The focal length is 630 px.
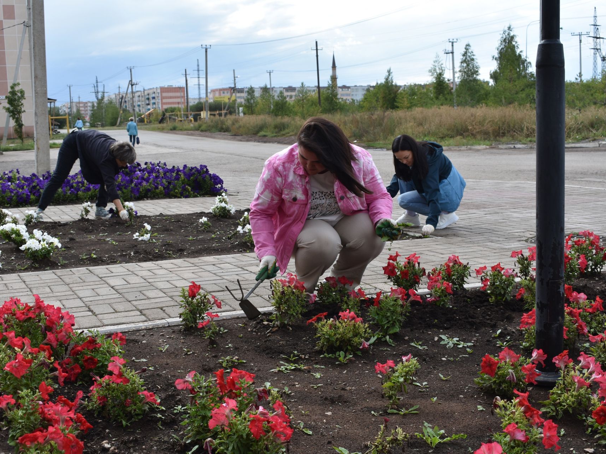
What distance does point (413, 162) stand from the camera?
660 cm

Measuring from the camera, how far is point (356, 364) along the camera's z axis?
3.07 m

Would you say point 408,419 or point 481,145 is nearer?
point 408,419

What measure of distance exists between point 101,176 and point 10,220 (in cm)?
142

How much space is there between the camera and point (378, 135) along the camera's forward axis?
94.2ft

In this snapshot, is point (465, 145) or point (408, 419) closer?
point (408, 419)

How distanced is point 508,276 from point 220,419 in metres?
2.47

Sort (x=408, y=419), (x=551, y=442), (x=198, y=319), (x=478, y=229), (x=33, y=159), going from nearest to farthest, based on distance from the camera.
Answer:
(x=551, y=442) < (x=408, y=419) < (x=198, y=319) < (x=478, y=229) < (x=33, y=159)

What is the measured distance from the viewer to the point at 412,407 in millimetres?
2570

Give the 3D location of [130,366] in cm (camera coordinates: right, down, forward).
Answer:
(-83, 67, 302)

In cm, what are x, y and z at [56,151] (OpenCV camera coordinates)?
(-1042, -318, 2656)

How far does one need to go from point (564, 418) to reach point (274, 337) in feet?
4.98

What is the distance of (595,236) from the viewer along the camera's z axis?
4.70m

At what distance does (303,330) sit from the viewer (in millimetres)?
3556

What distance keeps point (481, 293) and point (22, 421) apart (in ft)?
9.63

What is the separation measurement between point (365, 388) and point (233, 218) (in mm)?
5460

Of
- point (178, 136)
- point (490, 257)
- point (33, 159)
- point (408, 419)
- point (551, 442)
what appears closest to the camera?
point (551, 442)

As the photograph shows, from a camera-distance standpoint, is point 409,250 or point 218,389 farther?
point 409,250

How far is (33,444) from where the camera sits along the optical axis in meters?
1.90

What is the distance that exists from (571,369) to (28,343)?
2.22 m

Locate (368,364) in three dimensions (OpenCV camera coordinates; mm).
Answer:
(316, 664, 3059)

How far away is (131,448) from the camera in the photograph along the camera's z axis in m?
2.27

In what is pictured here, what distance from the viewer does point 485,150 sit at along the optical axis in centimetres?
2132
